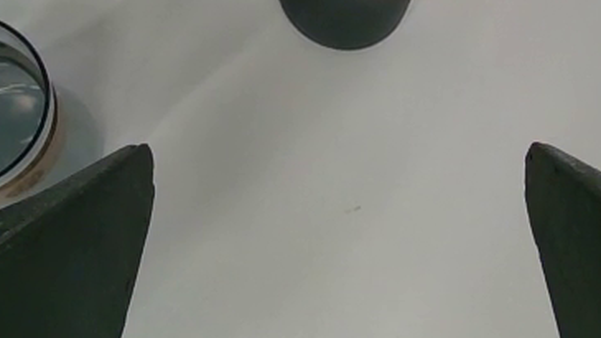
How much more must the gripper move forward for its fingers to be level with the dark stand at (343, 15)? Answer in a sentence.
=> Looking down the gripper's axis, the fingertips are behind the dark stand at (343, 15) by 20.0 centimeters.
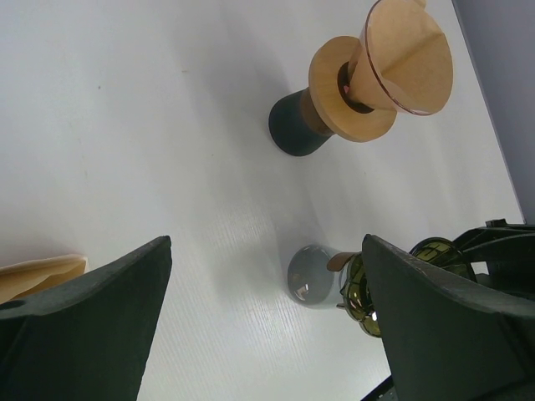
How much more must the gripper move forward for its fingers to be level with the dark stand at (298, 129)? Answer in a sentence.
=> Looking down the gripper's axis, the fingertips are behind the dark stand at (298, 129) by 26.5 centimeters.
